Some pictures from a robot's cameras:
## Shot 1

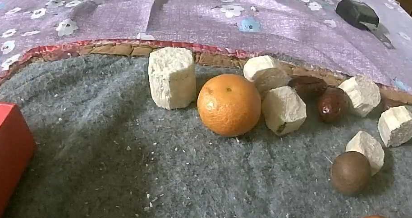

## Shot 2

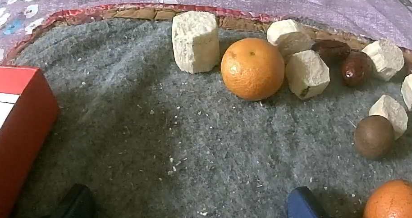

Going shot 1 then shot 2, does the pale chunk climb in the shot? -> yes
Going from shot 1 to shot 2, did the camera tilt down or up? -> down
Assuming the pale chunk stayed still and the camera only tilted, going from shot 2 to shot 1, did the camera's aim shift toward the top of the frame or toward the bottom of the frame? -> toward the top of the frame
